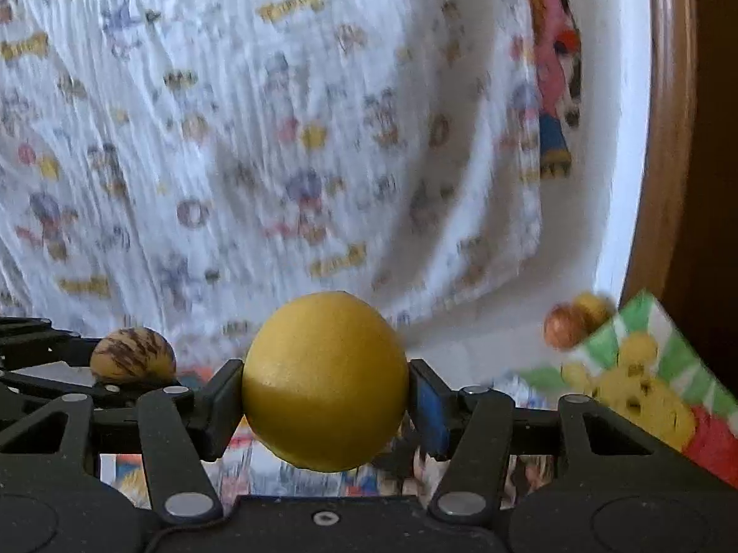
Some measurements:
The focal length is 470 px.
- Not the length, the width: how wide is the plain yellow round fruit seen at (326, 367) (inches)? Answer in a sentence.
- The physical width of the plain yellow round fruit seen at (326, 367) comes out to 2 inches.
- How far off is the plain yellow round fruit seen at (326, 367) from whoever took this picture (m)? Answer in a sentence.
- In camera coordinates, the plain yellow round fruit seen at (326, 367) has a depth of 0.12 meters.
